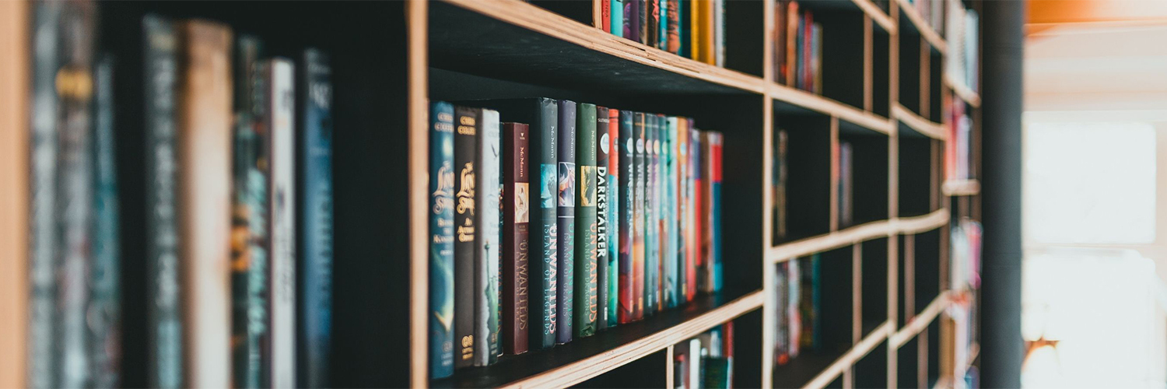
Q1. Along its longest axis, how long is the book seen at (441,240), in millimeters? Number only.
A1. 209

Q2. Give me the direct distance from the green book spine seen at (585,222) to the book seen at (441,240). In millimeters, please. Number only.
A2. 199

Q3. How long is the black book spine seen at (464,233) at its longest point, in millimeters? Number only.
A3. 203

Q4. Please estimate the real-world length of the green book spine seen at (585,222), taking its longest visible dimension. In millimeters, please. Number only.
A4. 221

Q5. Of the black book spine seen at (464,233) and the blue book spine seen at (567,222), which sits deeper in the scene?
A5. blue book spine

